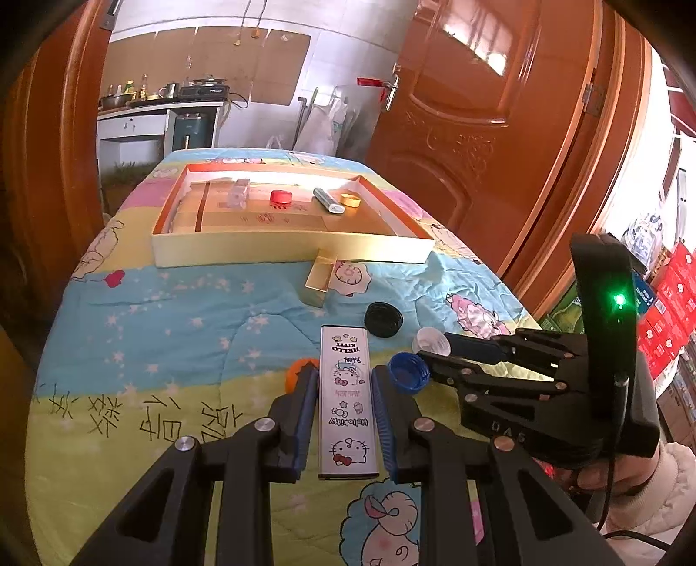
what's the gap in depth from the spot at pixel (405, 421) to the spot at pixel (311, 197)
Roughly 291 mm.
What's the range from the camera to the spot at pixel (258, 136)?
Roughly 1703 mm.
Quick one: the spot at pixel (222, 281) nearer the lens than the spot at pixel (190, 323)? True or false?
False.
Less than 1100 mm from the camera: is that where the spot at pixel (515, 260) is? True or false?
True.
Depth reading at the spot at pixel (568, 345)?
Roughly 141 mm.
What's the length of the vector from the spot at pixel (258, 136) to the spot at pixel (515, 260)?
Roughly 1976 mm.
